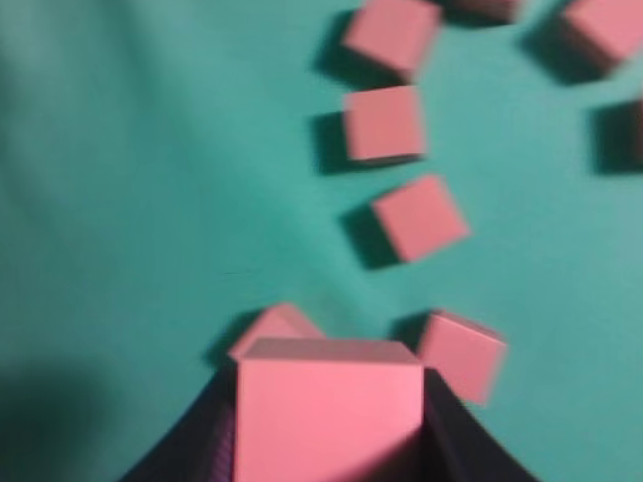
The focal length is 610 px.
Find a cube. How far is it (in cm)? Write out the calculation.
Position in the image: (394, 29)
Opposite edges: (358, 12), (427, 47)
Size in pixels = √((427 − 358)² + (47 − 12)²) = 77 px
Physical size ≈ 3.5 cm
Distance = focal length × physical size / size in pixels = 610 × 3.5 / 77 = 27.7 cm
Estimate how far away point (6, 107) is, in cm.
35.7
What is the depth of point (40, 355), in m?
0.346
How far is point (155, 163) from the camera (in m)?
0.330
